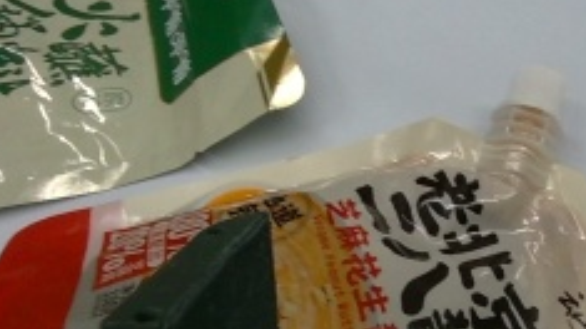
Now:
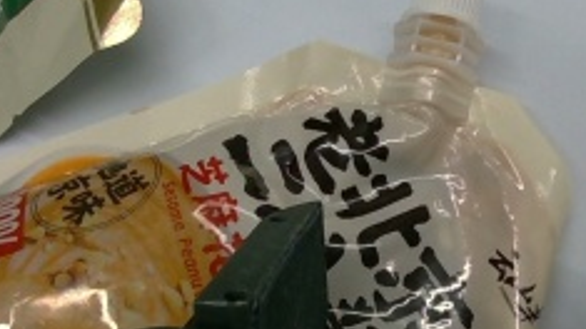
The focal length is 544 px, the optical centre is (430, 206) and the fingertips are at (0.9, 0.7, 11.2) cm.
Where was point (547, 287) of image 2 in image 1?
out of view
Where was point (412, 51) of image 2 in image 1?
[506, 132]
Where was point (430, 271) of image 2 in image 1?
[511, 302]
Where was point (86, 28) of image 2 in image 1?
[259, 92]
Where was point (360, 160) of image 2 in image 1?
[460, 212]
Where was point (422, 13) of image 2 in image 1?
[515, 104]
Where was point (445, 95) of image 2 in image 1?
[529, 168]
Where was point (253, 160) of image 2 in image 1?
[377, 204]
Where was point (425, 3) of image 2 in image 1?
[518, 97]
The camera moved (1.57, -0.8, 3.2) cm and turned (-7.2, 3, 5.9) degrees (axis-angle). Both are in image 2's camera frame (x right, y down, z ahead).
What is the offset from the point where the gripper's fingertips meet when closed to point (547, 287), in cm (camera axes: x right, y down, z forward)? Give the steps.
Same point in image 1: out of view, so can't triangulate
Depth ≈ 11.8 cm
Right of the camera = (x − centre x) × depth / focal length = (547 − 430) × 11.8 / 544 = 2.5 cm
Down from the camera = (y − centre y) × depth / focal length = (287 − 206) × 11.8 / 544 = 1.8 cm
Offset = (right, down, depth) − fingertips = (2.5, 1.8, 11.8) − (0.9, 0.7, 11.2) = (1.6, 1.1, 0.6) cm
If I closed now, would that point be between the fingertips? maybe
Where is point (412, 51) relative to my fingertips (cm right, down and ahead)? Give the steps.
Same point in image 1: (506, 132)
Lens distortion: small
With the camera's turn undone = (506, 132) rotated by (7.2, -3, -5.9) degrees = (467, 55)
Parallax in x = 467 − 412 = 55 px
Pixels from centre = 467 − 430 = 37 px
Depth = (focal length × move right − pixels from centre × move ahead) / parallax = (544 × 1.57 − 37 × 3.2) / 55 = (854.08 − 118.4) / 55 = 735.68 / 55 = 13.4 cm
Right of the camera = (x − centre x) × depth / focal length = (412 − 430) × 13.4 / 544 = -0.4 cm
Down from the camera = (y − centre y) × depth / focal length = (51 − 206) × 13.4 / 544 = -3.8 cm
Offset = (right, down, depth) − fingertips = (-0.4, -3.8, 13.4) − (0.9, 0.7, 11.2) = (-1.3, -4.5, 2.2) cm
If I closed now, would that point be between the fingertips? no
